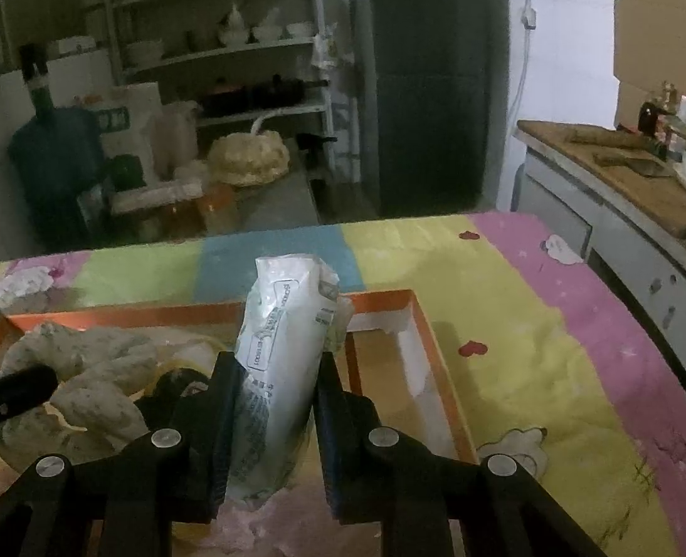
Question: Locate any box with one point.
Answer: x=419, y=324

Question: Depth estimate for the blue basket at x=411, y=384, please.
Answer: blue basket not found

